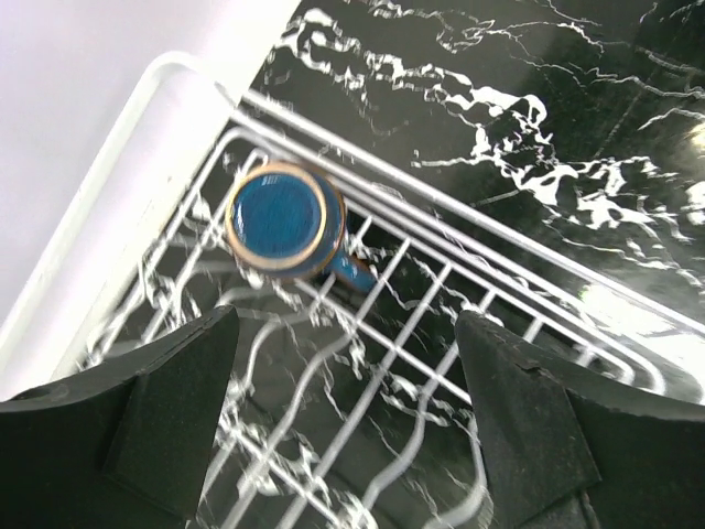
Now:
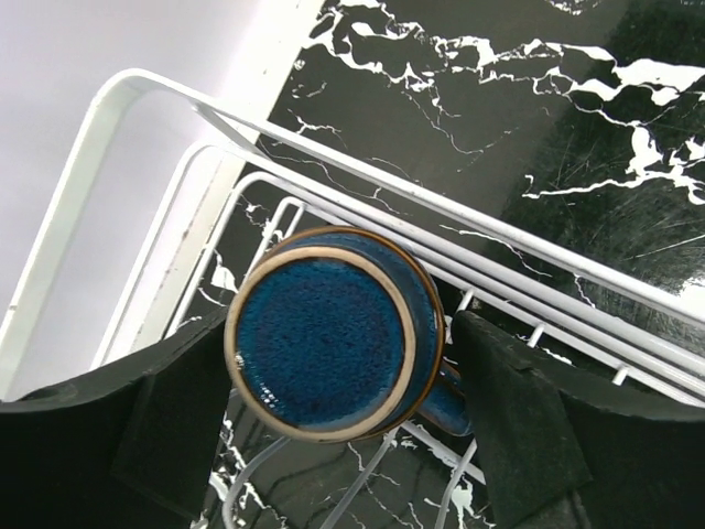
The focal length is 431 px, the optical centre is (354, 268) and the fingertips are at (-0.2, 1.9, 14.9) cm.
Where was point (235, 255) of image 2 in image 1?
[212, 195]
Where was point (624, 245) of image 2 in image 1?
[465, 198]
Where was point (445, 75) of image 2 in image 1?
[371, 81]
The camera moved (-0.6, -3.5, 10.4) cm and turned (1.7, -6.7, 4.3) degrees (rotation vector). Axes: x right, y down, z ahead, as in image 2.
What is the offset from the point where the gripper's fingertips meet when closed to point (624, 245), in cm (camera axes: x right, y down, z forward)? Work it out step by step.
Same point in image 1: (465, 198)
Lens distortion: small
Without the rotation = (465, 198) rotated by (-1.7, 6.7, -4.3) degrees = (515, 198)
Parallax in x = 515 - 624 = -109 px
Pixels from centre = 515 - 354 = 161 px
Depth = (focal length × move right - pixels from centre × move ahead) / parallax = (431 × (-0.6) - 161 × 10.4) / (-109) = (-258.6 - 1674.4) / (-109) = -1933 / (-109) = 17.7 cm
Right of the camera = (x - centre x) × depth / focal length = (624 - 354) × 17.7 / 431 = 11.1 cm
Down from the camera = (y - centre y) × depth / focal length = (245 - 268) × 17.7 / 431 = -0.9 cm
From the fingertips = (right, down, depth) - fingertips = (11.1, -0.9, 17.7) - (-0.2, 1.9, 14.9) = (11.3, -2.8, 2.8) cm
Is that point where the fingertips would close? no
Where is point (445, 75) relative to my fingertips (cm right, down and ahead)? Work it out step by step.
Same point in image 1: (371, 81)
Lens distortion: small
Without the rotation = (371, 81) rotated by (-1.7, 6.7, -4.3) degrees = (408, 92)
Parallax in x = 408 - 445 = -37 px
Pixels from centre = 408 - 354 = 54 px
Depth = (focal length × move right - pixels from centre × move ahead) / parallax = (431 × (-0.6) - 54 × 10.4) / (-37) = (-258.6 - 561.6) / (-37) = -820.2 / (-37) = 22.2 cm
Right of the camera = (x - centre x) × depth / focal length = (445 - 354) × 22.2 / 431 = 4.7 cm
Down from the camera = (y - centre y) × depth / focal length = (75 - 268) × 22.2 / 431 = -9.9 cm
From the fingertips = (right, down, depth) - fingertips = (4.7, -9.9, 22.2) - (-0.2, 1.9, 14.9) = (4.9, -11.8, 7.3) cm
Is that point where the fingertips would close? no
